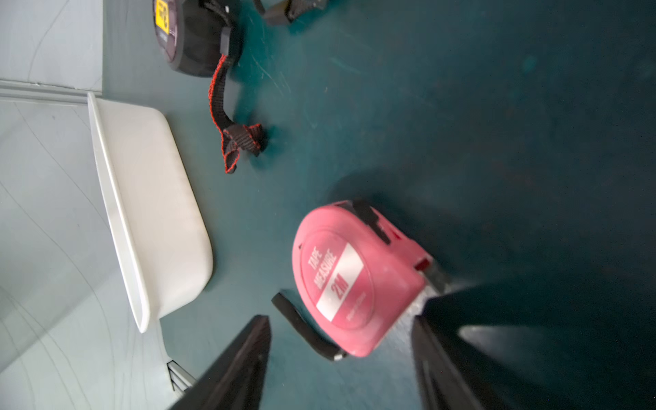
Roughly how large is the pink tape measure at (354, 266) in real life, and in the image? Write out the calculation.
Physical size ~ 5.0 cm
Endpoints: (309, 213), (398, 318)
Size in the image = sqrt((398 - 309)**2 + (318 - 213)**2) = 138 px
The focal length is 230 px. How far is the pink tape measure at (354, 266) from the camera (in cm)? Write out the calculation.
Distance = focal length * physical size / size in the image = 230 * 5.0 / 138 = 8.3 cm
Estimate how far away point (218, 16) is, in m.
0.141
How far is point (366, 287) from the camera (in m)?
0.081
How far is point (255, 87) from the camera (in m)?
0.160
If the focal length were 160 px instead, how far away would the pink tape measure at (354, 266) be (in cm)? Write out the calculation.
Distance = focal length * physical size / size in the image = 160 * 5.0 / 138 = 5.8 cm
